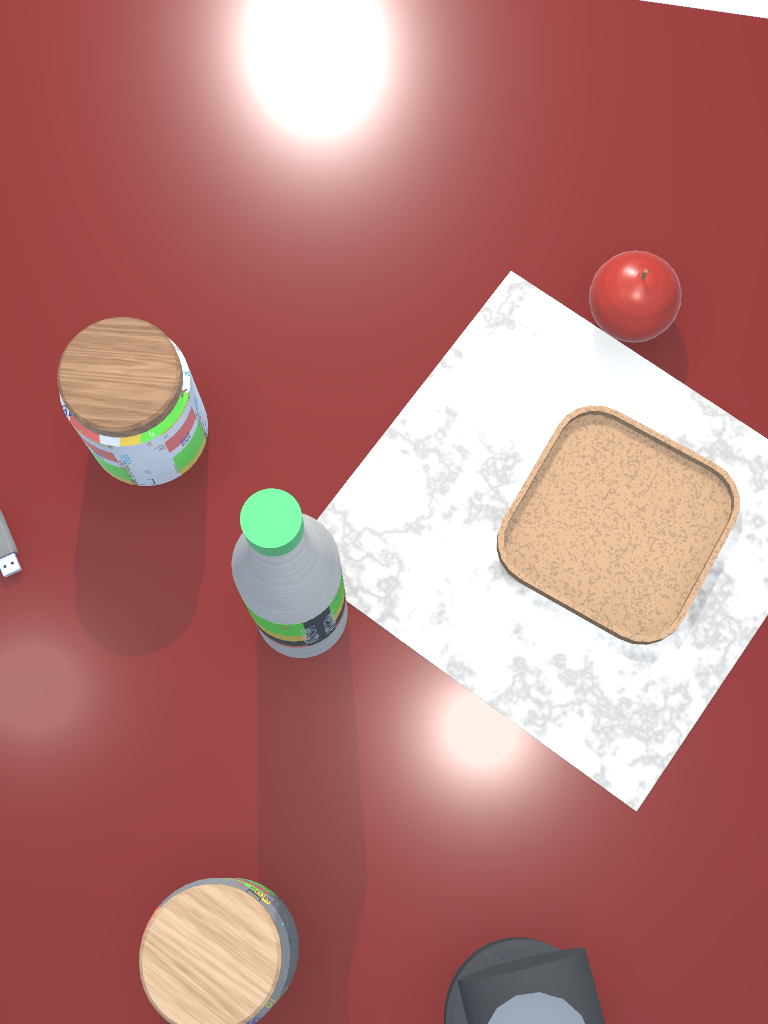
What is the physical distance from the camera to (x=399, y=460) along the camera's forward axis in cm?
87.3

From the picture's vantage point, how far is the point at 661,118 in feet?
3.10

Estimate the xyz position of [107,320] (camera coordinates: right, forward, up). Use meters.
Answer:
(-0.169, 0.785, 0.117)

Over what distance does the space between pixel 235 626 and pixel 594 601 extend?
0.773 ft

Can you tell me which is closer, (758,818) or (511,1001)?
(511,1001)

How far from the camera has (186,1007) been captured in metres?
0.69

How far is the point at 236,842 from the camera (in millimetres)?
805

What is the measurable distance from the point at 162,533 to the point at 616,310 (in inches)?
13.25

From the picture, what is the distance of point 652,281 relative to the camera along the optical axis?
847 mm

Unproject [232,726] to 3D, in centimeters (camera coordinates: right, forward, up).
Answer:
(-9.7, 82.5, -13.8)

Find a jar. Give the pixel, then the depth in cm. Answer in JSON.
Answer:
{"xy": [133, 401], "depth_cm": 77.0}

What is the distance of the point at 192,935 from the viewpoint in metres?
0.70

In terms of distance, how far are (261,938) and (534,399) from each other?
0.40m

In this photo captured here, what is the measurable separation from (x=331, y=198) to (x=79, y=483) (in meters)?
0.27

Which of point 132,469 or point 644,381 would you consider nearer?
point 132,469

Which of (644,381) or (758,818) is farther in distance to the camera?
(644,381)

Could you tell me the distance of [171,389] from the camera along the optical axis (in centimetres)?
77.2

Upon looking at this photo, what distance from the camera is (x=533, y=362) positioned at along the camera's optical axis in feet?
2.93
